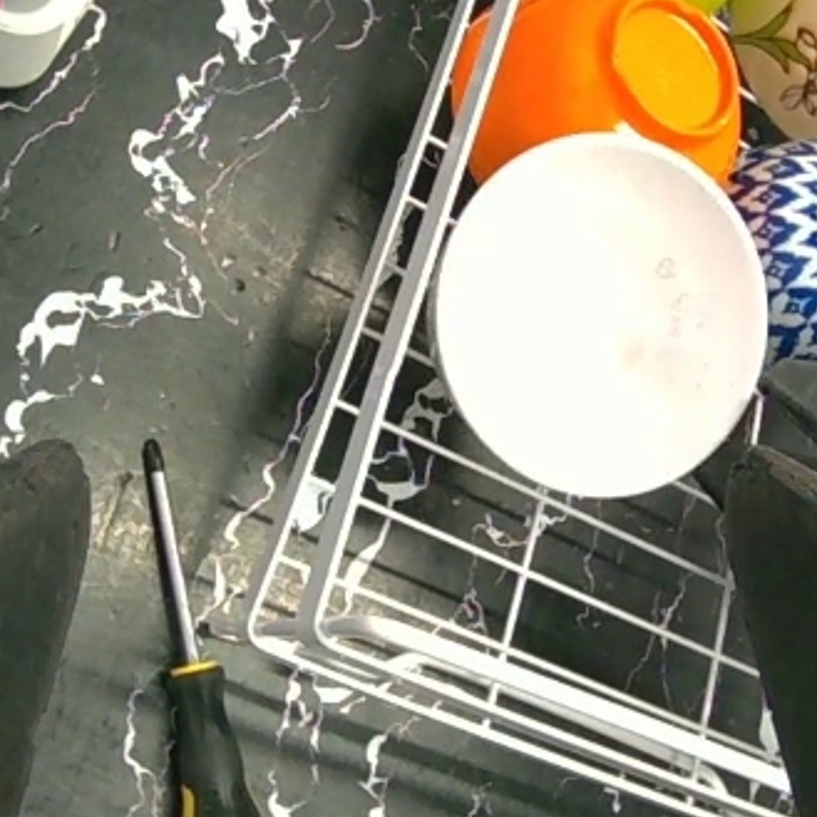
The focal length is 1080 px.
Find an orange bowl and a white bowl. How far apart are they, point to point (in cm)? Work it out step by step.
Orange bowl: pixel (619, 58), depth ≈ 35.6 cm
White bowl: pixel (597, 294), depth ≈ 34.7 cm
Difference in the image plane ≈ 7.9 cm
Depth difference = 35.6 - 34.7 = 0.9 cm
Distance = √(difference in the image plane² + depth difference²) = √(7.9² + 0.9²) = 8.0 cm
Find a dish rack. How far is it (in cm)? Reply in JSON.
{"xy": [515, 607], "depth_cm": 40.0}
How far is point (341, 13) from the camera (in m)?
0.435
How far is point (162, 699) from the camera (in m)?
0.338
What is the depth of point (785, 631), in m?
0.127
